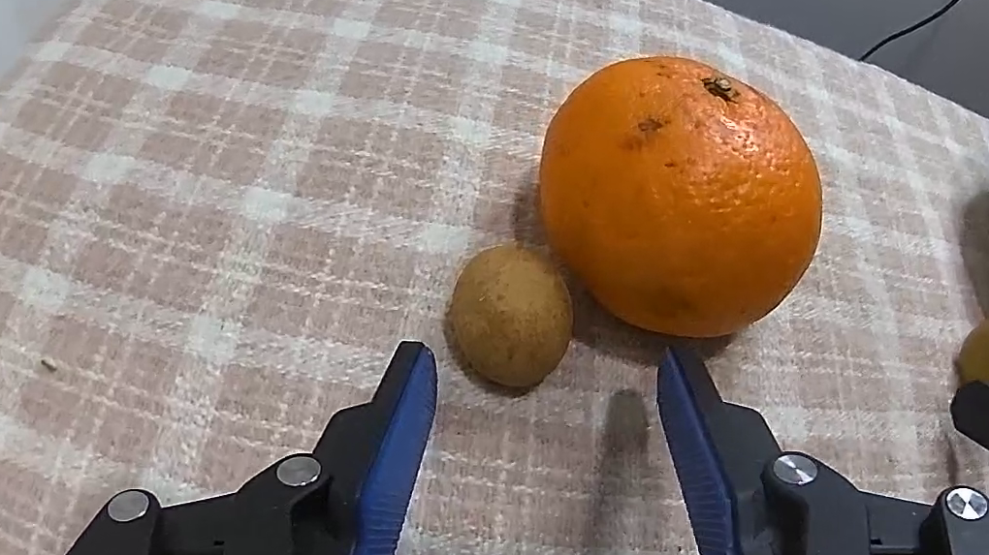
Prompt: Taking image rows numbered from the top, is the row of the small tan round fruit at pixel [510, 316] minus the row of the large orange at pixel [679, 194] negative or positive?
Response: positive

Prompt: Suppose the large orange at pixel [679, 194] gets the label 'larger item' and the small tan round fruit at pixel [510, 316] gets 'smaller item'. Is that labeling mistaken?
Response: no

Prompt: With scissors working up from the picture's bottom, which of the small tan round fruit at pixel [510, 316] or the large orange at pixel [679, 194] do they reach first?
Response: the small tan round fruit

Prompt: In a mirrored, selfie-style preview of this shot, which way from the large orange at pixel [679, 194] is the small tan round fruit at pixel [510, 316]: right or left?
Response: right

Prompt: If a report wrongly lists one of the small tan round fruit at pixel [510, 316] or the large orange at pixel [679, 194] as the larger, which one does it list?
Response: the small tan round fruit

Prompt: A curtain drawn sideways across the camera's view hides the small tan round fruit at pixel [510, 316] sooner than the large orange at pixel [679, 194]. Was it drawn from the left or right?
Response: left

